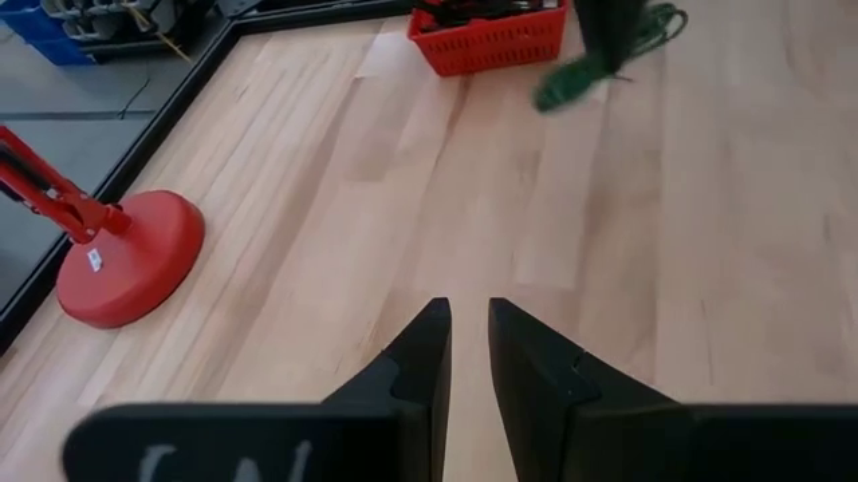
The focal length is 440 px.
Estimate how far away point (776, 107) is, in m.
0.33
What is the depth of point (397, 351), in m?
0.07
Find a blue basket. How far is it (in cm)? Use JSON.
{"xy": [28, 22], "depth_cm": 287.7}
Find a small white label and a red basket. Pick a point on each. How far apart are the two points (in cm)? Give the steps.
Small white label: pixel (94, 255), depth ≈ 42.6 cm
Red basket: pixel (489, 44), depth ≈ 41.5 cm
Difference in the image plane ≈ 43.9 cm
Depth difference = 42.6 - 41.5 = 1.1 cm
Total distance = sqrt(difference in the image plane^2 + depth difference^2) = sqrt(43.9^2 + 1.1^2) = 43.9 cm
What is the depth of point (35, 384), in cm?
39.4
